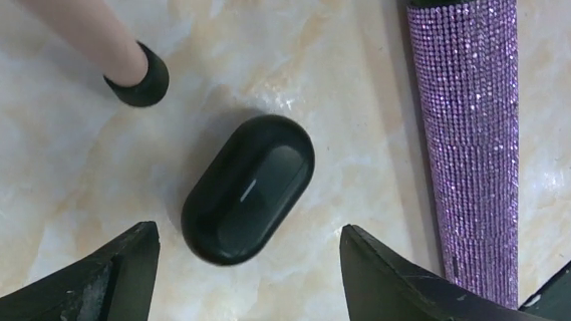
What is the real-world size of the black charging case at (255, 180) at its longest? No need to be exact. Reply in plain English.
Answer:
Along its longest axis, the black charging case at (255, 180) measures 7 cm.
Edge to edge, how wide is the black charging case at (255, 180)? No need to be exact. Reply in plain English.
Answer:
The black charging case at (255, 180) is roughly 4 cm across.
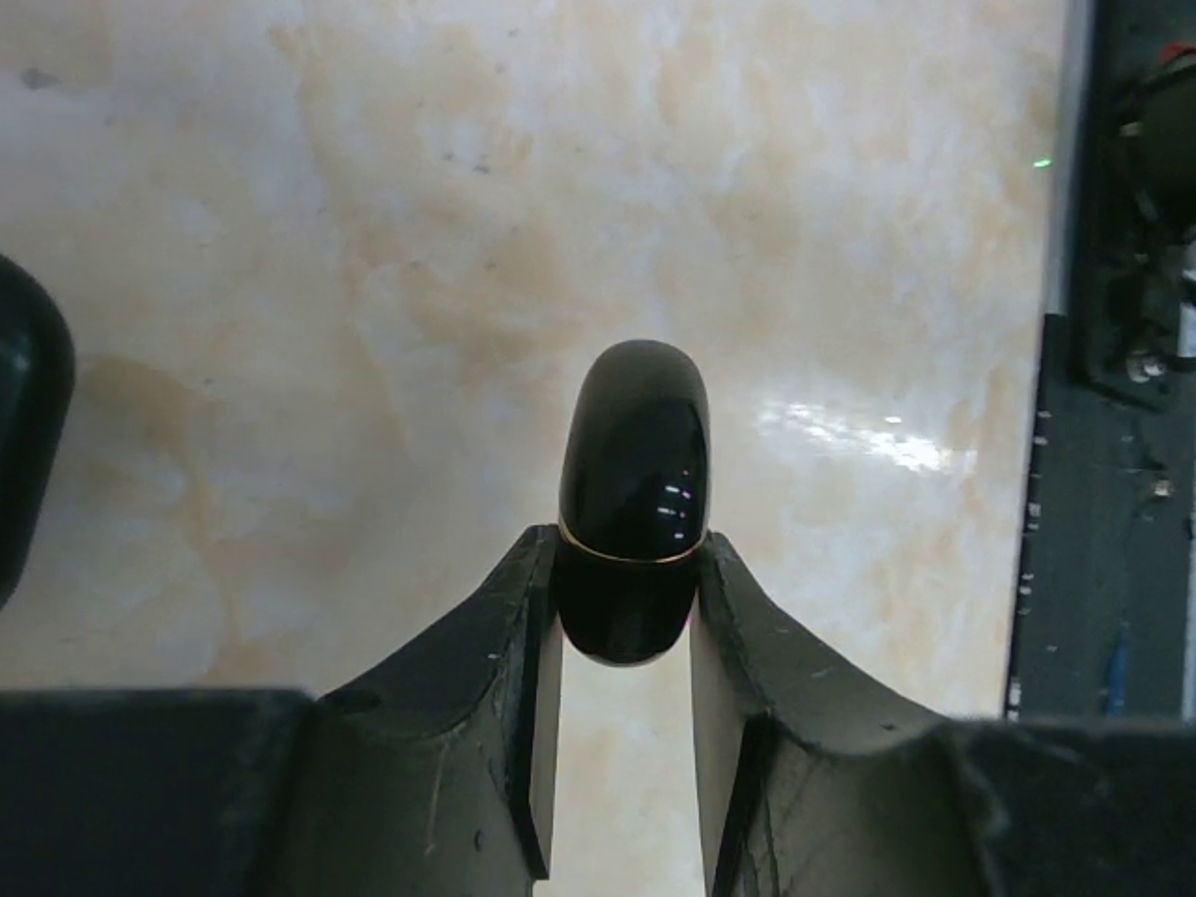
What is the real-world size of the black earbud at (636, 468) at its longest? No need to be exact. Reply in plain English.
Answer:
Along its longest axis, the black earbud at (636, 468) measures 5 cm.
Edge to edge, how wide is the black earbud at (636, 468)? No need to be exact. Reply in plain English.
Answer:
The black earbud at (636, 468) is roughly 2 cm across.
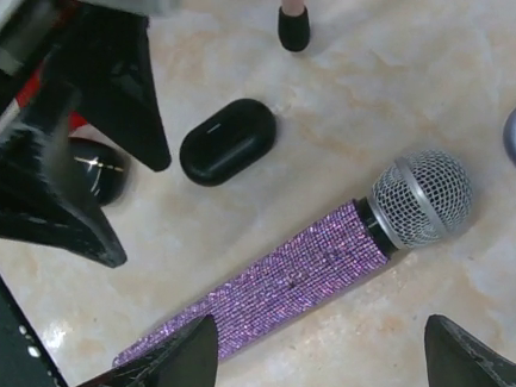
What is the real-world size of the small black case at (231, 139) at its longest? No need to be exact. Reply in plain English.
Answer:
Along its longest axis, the small black case at (231, 139) measures 7 cm.
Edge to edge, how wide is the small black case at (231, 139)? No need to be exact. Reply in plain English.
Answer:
The small black case at (231, 139) is roughly 4 cm across.
